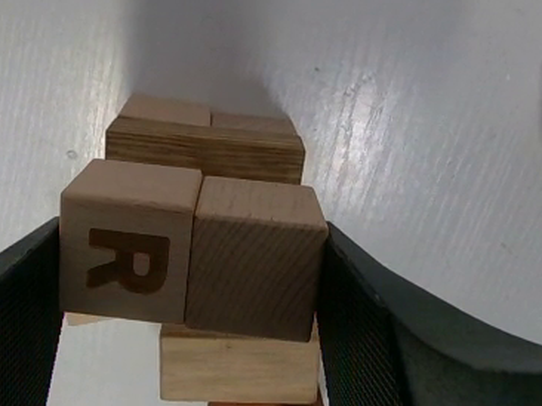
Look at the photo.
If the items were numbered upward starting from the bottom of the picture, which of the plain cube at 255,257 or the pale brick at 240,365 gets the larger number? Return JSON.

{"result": "the plain cube"}

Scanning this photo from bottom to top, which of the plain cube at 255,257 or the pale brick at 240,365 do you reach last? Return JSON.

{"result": "the plain cube"}

